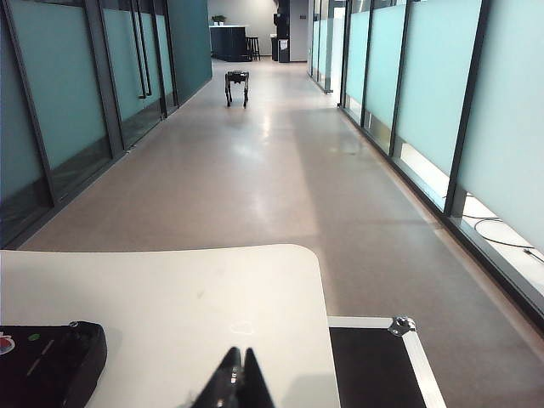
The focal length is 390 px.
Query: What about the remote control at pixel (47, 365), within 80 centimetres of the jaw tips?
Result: yes
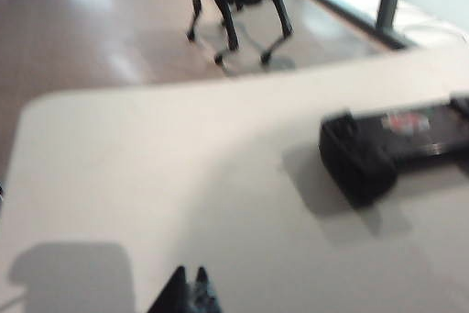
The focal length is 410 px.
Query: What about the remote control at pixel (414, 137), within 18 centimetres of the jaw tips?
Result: no
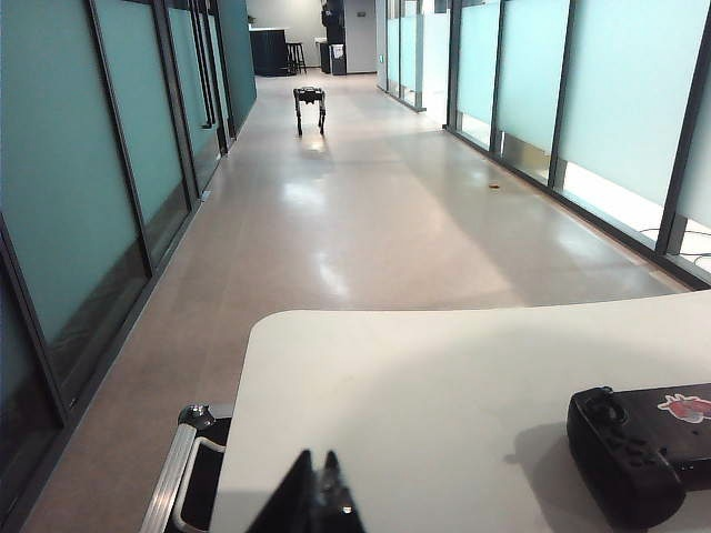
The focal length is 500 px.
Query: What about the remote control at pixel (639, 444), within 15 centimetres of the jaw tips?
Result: no
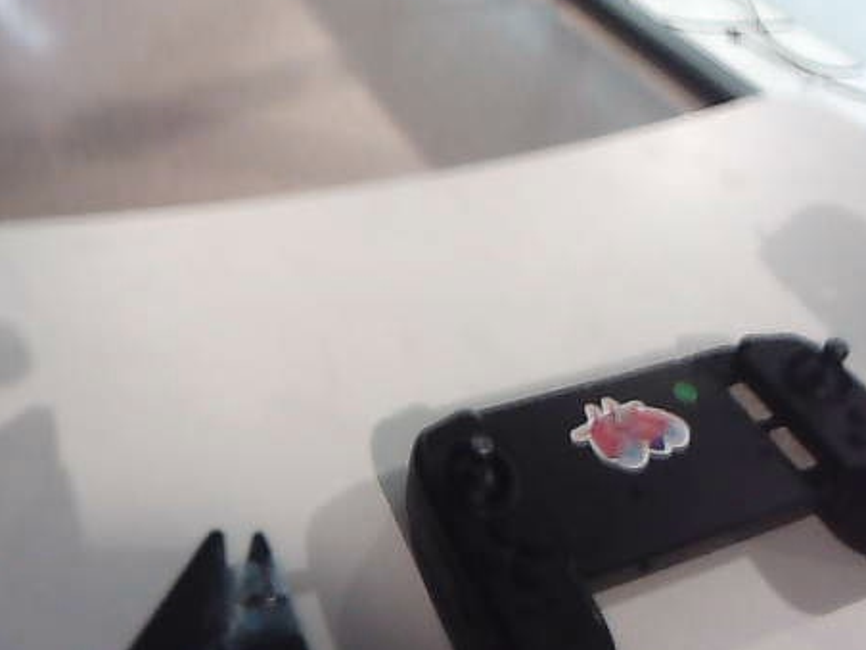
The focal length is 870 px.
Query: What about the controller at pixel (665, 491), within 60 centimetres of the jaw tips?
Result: yes
